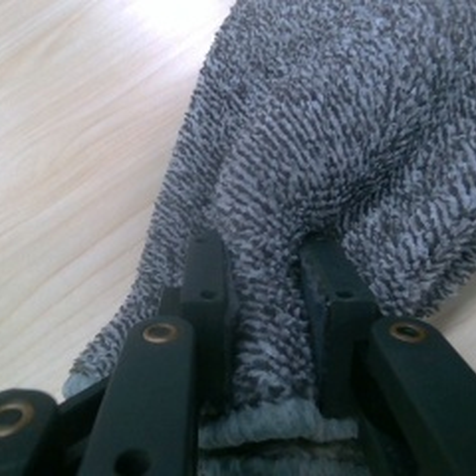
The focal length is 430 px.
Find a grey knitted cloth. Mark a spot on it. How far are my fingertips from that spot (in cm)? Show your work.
Where the fingertips would meet: at (253, 266), depth: about 11.4 cm
Grey knitted cloth: at (387, 114), depth: about 9.7 cm
Forward = object depth - fingertip depth = 9.7 - 11.4 = -1.7 cm
Right of the fingertips: about 2.9 cm
Down from the fingertips: about -3.5 cm
Total distance = sqrt(forward^2 + right^2 + down^2) = sqrt((-1.7)^2 + 2.9^2 + (-3.5)^2) = 4.9 cm
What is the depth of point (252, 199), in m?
0.097
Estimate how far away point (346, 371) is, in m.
0.077
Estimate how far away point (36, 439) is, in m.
0.053
